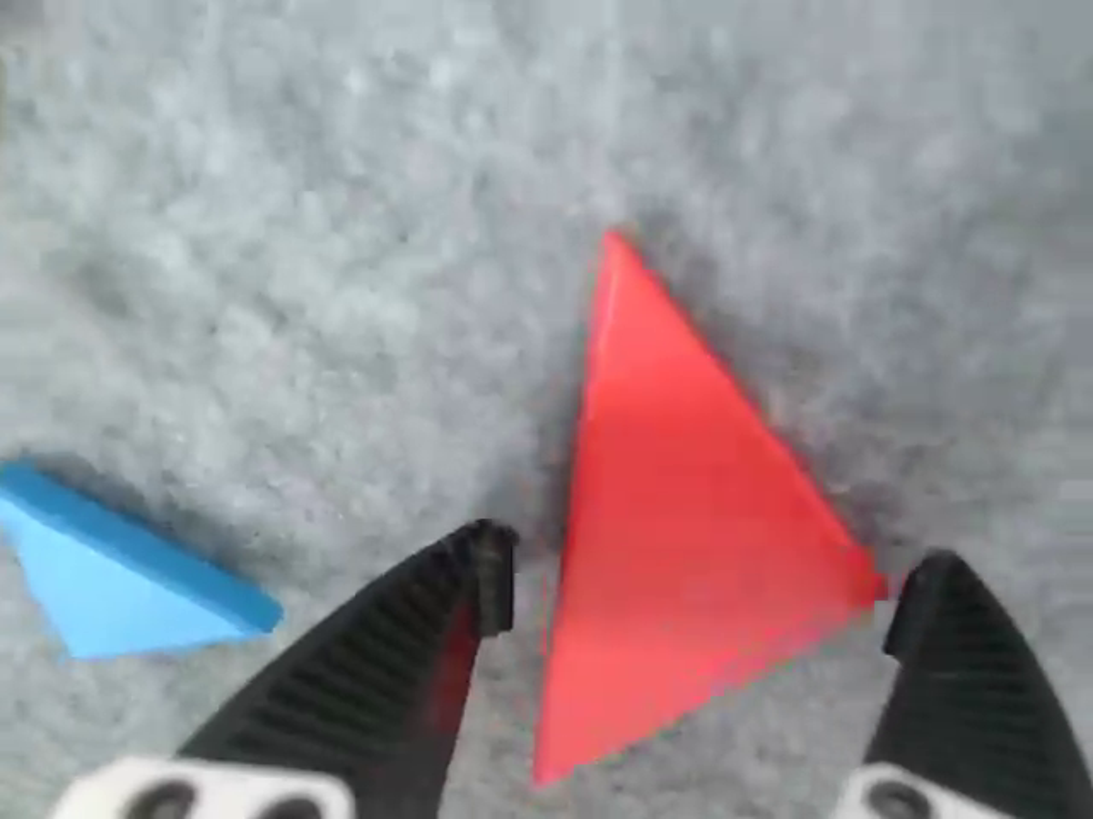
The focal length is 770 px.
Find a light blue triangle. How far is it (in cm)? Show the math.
Position in the image: (120, 570)
Edge pixels: (77, 655), (149, 527)
Size in the image = √((149 − 77)² + (655 − 527)²) = 147 px
Actual size ≈ 2.4 cm
Depth = focal length × actual size ÷ size in the image = 770 × 2.4 ÷ 147 = 12.6 cm
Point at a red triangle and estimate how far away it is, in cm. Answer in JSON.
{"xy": [683, 497], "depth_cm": 11.1}
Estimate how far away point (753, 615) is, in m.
0.120
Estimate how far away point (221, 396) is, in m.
0.116
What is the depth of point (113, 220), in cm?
10.5
